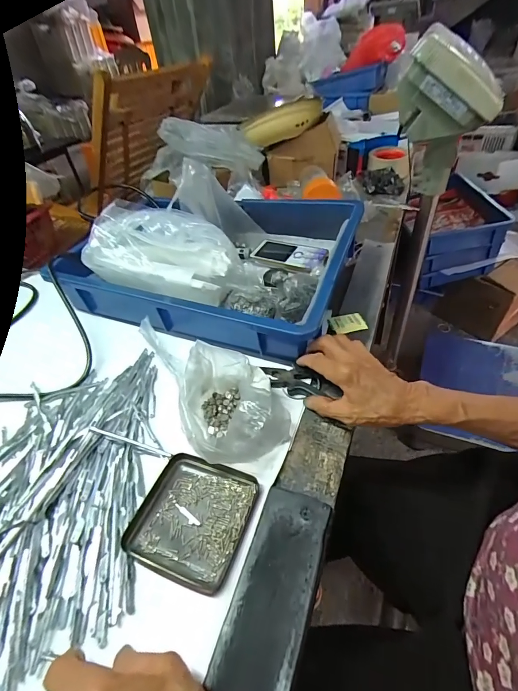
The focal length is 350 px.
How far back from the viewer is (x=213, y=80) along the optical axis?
160.6cm

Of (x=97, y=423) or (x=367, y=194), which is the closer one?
(x=97, y=423)

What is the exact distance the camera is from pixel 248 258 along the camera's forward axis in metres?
0.603

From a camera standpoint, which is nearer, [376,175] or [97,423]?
[97,423]

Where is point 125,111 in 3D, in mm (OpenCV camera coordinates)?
(-499, -873, 1314)

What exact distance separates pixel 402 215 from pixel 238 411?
1.854ft

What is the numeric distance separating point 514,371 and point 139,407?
1160 mm

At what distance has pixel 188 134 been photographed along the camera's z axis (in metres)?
0.880

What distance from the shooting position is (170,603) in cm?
27.1

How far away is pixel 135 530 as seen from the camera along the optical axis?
0.311 m

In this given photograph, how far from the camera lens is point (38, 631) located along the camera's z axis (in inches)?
10.47

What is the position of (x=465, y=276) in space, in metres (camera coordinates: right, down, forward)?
(0.719, -0.239, 1.223)

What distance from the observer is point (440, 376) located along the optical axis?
1.138m

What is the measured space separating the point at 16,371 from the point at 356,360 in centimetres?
58.8

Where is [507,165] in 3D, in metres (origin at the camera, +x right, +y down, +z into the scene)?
(1.479, -1.070, 2.087)

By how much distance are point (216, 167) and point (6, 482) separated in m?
0.802

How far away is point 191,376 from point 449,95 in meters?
0.581

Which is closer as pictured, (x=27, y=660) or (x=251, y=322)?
(x=27, y=660)

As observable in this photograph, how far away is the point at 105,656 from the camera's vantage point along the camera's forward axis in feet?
0.827

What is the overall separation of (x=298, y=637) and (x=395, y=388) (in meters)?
0.214

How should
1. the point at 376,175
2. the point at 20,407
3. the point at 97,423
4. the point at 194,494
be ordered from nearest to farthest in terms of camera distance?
the point at 194,494 → the point at 97,423 → the point at 20,407 → the point at 376,175

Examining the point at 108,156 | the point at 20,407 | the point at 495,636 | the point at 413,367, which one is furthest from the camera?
the point at 413,367

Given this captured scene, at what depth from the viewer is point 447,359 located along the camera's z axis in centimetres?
116.2
